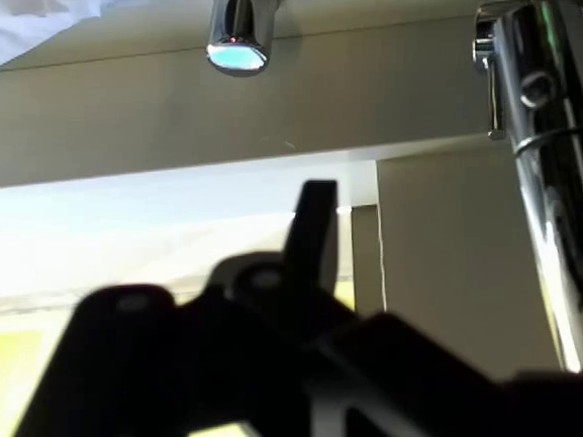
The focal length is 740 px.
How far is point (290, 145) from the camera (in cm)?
51.0
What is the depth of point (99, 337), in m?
0.099
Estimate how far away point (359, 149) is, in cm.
50.6
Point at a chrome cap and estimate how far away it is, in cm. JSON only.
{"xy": [244, 17], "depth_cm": 47.8}
